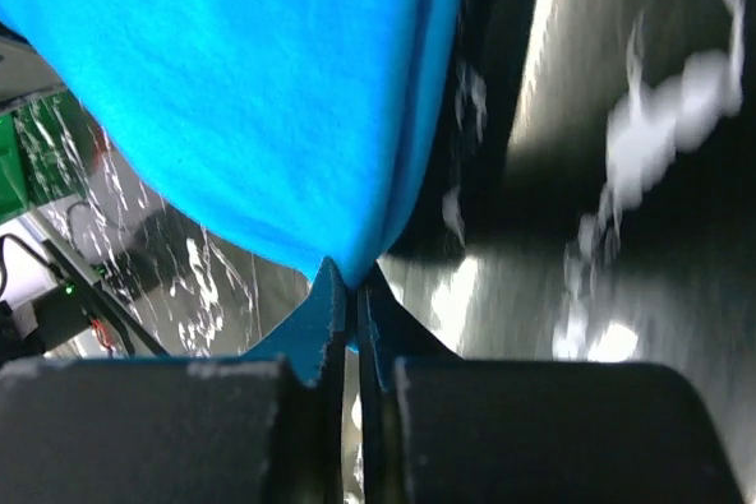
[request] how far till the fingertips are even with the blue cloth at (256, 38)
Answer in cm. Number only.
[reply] 3.5
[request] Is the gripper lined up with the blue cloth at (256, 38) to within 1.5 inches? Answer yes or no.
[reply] no
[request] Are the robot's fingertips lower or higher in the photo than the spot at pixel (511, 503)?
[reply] higher
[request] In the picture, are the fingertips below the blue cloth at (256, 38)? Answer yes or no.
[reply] yes
